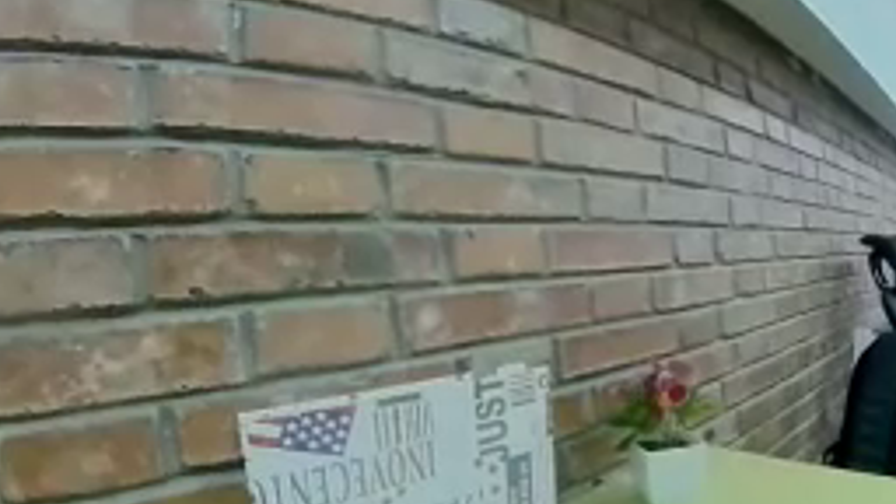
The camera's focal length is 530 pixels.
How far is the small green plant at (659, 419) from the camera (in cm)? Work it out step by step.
Real size ≈ 8.6 cm
Opposite edges: (635, 446), (692, 385)
Size in the image = √((692 − 635)² + (446 − 385)²) = 83 px
Depth = focal length × real size ÷ size in the image = 530 × 8.6 ÷ 83 = 54.9 cm
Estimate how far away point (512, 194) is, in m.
0.52
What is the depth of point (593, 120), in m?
0.60
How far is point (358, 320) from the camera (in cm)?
41.2
